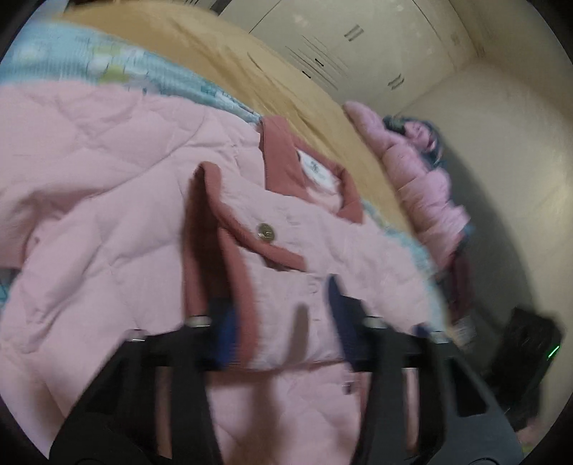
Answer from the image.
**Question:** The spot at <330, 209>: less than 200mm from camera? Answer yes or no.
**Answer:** No

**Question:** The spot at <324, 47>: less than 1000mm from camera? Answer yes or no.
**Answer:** No

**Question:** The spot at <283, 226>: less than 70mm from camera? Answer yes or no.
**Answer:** No

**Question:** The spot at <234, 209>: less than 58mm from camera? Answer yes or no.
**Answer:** No

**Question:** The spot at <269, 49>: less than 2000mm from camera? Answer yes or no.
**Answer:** Yes

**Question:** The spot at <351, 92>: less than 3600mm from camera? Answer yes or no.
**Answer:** Yes

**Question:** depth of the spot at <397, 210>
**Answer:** Approximately 833mm

